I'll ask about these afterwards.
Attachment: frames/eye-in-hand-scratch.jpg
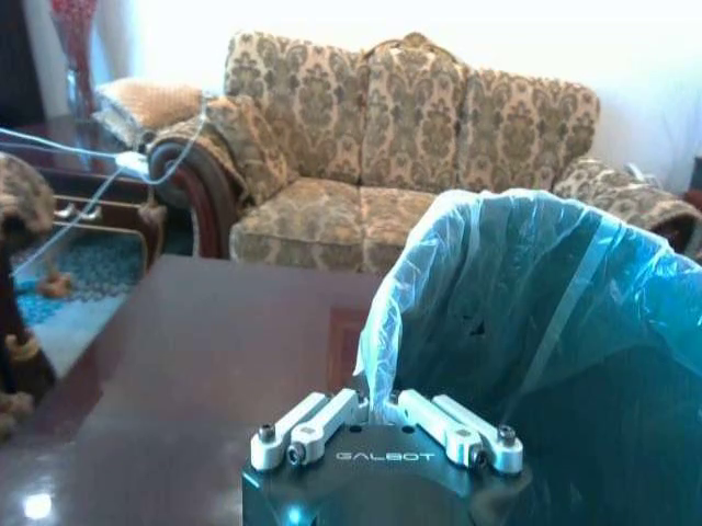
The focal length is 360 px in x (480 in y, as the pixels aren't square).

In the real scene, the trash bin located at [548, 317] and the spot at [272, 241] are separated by 127 cm, point to point.
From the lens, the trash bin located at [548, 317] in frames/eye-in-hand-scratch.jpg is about 25 cm away.
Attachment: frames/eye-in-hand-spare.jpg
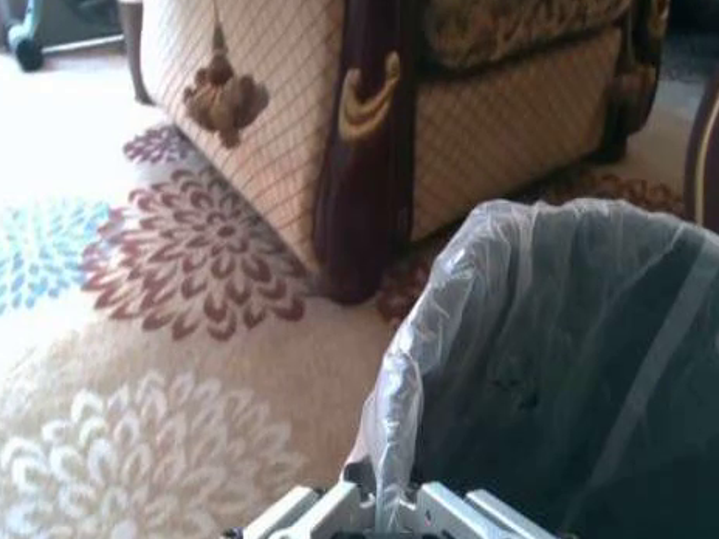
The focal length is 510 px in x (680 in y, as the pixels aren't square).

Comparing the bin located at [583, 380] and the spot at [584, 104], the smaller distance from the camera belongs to the bin located at [583, 380].
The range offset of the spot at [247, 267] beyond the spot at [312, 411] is 26 cm.
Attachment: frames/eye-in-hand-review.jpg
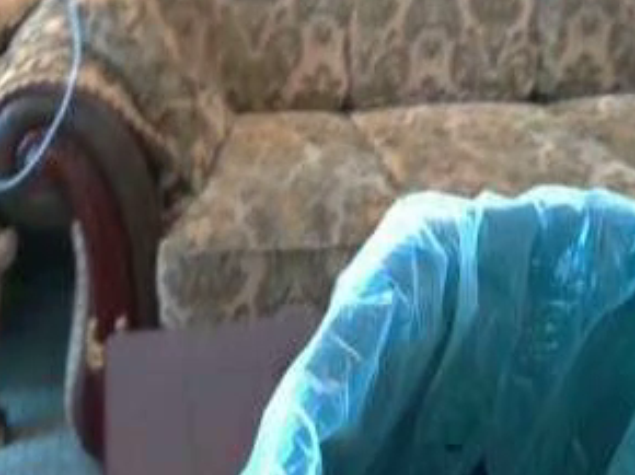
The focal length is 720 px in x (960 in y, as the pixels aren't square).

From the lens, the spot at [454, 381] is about 24 cm away.
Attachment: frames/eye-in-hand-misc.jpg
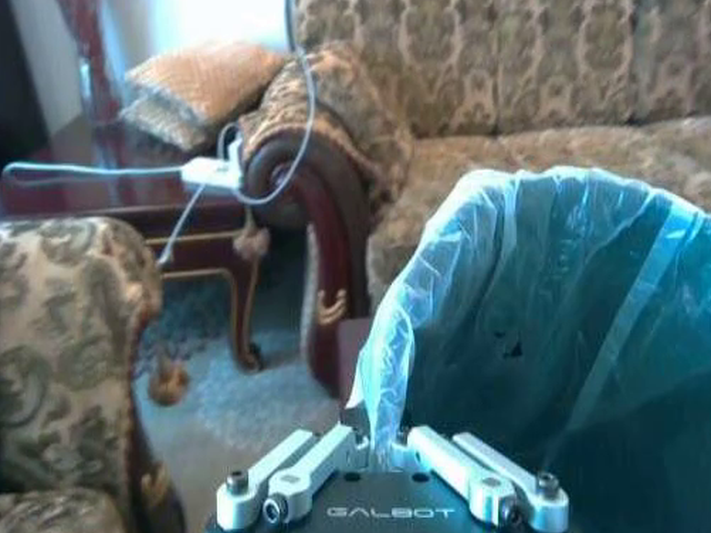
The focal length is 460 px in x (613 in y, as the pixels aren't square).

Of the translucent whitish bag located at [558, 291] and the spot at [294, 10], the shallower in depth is the translucent whitish bag located at [558, 291].
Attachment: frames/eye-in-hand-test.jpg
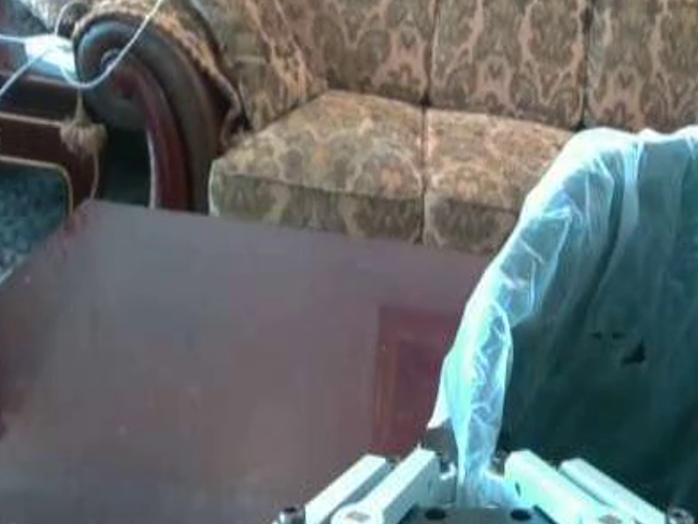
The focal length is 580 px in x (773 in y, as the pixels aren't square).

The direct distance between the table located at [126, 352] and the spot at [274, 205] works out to 69 cm.
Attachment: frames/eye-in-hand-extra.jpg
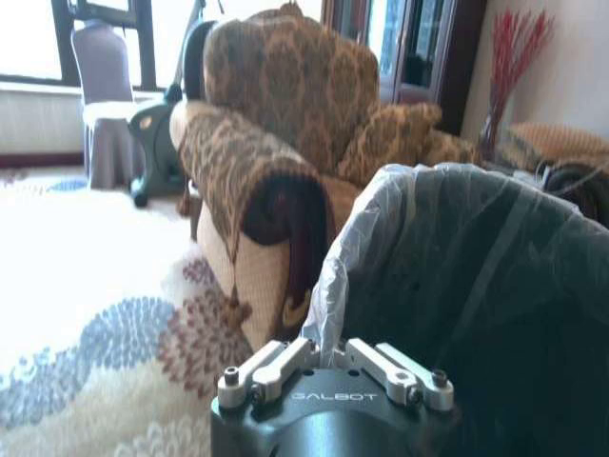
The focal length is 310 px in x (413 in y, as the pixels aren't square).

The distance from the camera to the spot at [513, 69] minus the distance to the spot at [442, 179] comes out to 203 cm.
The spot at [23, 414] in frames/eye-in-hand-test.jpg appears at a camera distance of 72 cm.
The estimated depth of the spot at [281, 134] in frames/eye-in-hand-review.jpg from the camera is 176 cm.
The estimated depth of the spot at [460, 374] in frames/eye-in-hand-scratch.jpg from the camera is 26 cm.
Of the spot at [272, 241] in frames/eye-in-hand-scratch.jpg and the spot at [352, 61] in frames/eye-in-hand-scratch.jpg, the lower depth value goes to the spot at [272, 241] in frames/eye-in-hand-scratch.jpg.
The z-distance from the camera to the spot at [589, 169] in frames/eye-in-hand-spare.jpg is 126 cm.
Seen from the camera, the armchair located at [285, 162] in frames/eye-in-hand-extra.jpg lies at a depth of 88 cm.
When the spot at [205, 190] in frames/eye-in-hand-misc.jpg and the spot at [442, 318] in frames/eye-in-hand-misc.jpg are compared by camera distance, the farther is the spot at [205, 190] in frames/eye-in-hand-misc.jpg.
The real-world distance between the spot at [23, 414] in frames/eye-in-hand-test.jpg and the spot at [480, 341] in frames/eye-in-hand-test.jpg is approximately 69 cm.
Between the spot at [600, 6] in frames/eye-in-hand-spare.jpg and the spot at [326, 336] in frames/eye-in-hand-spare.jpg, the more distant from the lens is the spot at [600, 6] in frames/eye-in-hand-spare.jpg.
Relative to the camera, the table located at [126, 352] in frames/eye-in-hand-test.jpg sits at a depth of 81 cm.
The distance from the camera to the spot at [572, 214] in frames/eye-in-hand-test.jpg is 20 cm.
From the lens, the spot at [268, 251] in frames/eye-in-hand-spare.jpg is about 102 cm away.
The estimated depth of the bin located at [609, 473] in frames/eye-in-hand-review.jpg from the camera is 26 cm.
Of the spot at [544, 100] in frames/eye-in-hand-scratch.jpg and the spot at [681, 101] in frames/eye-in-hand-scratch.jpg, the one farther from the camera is the spot at [681, 101] in frames/eye-in-hand-scratch.jpg.
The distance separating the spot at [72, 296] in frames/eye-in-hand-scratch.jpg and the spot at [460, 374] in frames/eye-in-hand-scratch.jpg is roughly 197 cm.
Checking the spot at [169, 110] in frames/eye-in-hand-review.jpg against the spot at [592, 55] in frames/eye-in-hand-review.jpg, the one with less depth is the spot at [169, 110] in frames/eye-in-hand-review.jpg.
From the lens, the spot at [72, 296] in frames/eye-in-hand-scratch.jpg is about 165 cm away.
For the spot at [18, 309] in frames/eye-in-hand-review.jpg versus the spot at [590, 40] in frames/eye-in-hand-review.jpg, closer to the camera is the spot at [18, 309] in frames/eye-in-hand-review.jpg.
